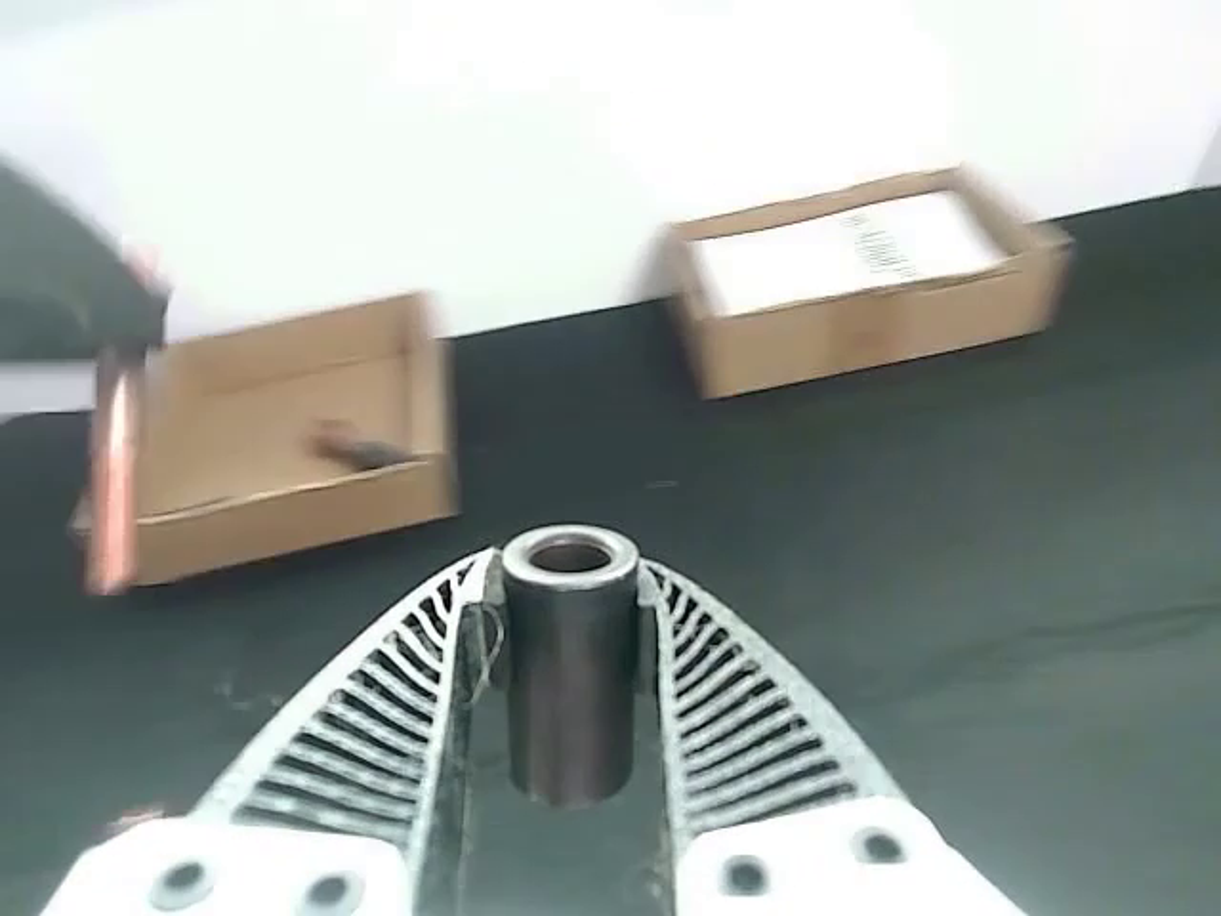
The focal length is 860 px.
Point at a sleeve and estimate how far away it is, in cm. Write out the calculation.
Pixel: (569, 676)
Edge pixels: (572, 525), (572, 806)
Size in the image = 806 - 525 = 281 px
Real size ≈ 4.3 cm
Distance from the camera = focal length × real size / size in the image = 860 × 4.3 / 281 = 13.2 cm
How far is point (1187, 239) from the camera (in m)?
0.547
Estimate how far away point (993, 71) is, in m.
0.528
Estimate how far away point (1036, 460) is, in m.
0.418
